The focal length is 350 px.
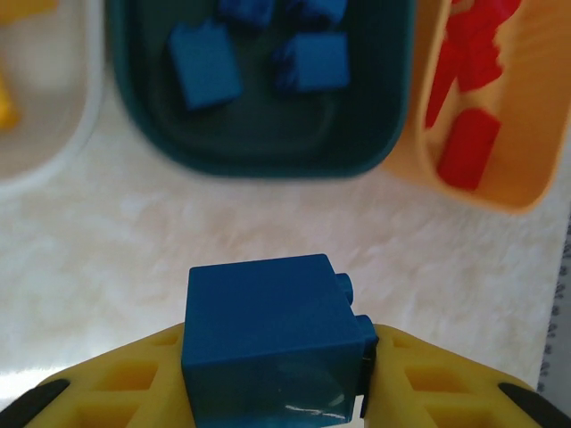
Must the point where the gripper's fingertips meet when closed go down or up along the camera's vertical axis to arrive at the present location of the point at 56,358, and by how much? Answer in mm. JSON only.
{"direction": "down", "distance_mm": 52}

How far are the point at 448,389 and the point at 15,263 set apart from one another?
224 mm

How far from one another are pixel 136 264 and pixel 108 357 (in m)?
0.163

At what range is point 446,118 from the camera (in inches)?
12.37

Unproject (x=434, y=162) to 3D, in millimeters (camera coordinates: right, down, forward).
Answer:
(139, -49, 316)

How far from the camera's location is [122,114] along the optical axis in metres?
0.208

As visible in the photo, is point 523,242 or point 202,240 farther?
point 523,242

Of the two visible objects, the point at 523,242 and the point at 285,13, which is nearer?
the point at 285,13

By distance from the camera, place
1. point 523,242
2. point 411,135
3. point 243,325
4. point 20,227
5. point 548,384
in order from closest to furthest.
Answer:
point 243,325 → point 20,227 → point 411,135 → point 523,242 → point 548,384

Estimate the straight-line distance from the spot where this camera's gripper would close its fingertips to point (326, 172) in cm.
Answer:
12.0

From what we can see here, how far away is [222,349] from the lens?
68 millimetres

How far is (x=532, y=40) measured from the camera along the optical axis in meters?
0.322

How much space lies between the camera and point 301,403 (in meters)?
0.075

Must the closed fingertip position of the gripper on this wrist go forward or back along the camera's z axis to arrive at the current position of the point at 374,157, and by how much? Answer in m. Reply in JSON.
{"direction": "forward", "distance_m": 0.115}

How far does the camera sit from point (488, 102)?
33.4 centimetres

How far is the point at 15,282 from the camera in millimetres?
197

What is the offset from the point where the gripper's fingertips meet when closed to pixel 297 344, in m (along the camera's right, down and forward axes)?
(0.003, -0.009, -0.025)

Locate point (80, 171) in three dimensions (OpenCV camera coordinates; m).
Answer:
(-0.116, -0.027, 0.203)

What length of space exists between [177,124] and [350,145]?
0.113 metres

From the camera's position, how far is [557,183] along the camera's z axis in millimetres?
407

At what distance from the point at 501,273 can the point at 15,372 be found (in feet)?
1.451

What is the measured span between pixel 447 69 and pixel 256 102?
16.1 cm

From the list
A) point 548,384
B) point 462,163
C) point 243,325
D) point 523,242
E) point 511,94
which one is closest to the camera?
point 243,325

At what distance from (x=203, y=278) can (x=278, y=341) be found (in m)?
0.026

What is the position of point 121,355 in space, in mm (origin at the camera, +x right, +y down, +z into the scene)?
(-33, 29, 72)

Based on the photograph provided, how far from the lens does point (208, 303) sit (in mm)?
78

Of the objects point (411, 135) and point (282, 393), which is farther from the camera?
point (411, 135)
